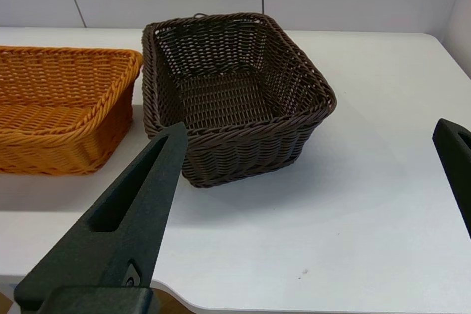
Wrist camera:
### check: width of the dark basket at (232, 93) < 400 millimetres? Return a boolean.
True

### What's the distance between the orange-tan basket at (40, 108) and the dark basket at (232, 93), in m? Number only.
0.290

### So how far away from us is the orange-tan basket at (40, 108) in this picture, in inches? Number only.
19.0

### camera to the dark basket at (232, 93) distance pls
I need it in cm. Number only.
51.0

